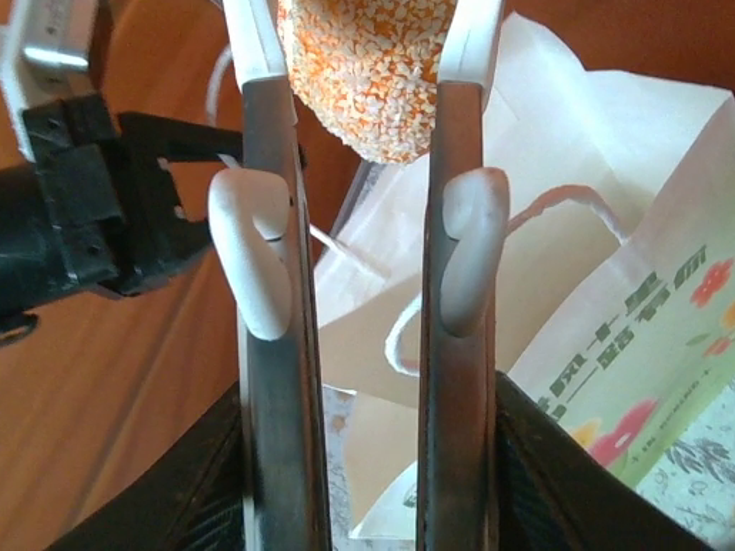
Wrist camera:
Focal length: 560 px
| gripper-frame in-plane end effector move to the seeded roll seen at (376, 10) | right by 0.002 metres / up by 0.058 metres |
| forward end effector travel left to the seeded roll seen at (376, 10) | 0.049 metres |
